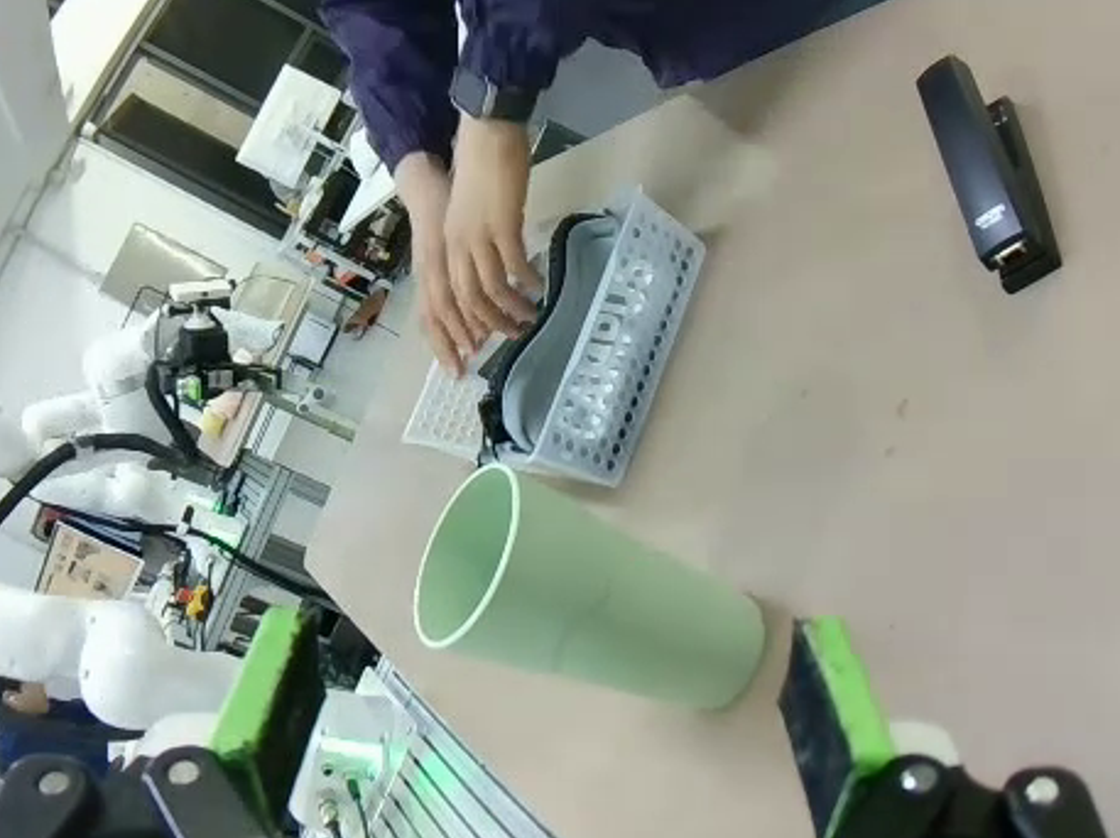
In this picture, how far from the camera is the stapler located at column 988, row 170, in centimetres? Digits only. 35.4
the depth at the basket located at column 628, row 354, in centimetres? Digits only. 61.0
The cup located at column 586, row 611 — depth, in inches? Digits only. 14.4
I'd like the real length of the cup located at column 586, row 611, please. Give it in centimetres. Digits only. 17.3
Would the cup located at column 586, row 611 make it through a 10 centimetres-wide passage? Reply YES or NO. YES
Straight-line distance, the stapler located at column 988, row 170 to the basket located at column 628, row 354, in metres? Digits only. 0.299
